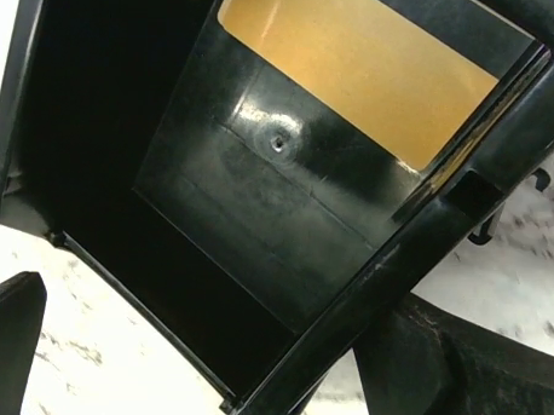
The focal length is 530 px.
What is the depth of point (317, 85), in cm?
15.7
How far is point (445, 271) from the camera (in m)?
0.179
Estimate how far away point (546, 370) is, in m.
0.076
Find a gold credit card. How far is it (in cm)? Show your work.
Position in the image: (398, 84)
Edge pixels: (316, 97), (379, 2)
Apparent size = sqrt((379 - 316)^2 + (97 - 2)^2) = 114 px
True size: about 3.1 cm
Distance from the camera = focal length * true size / apparent size = 530 * 3.1 / 114 = 14.4 cm
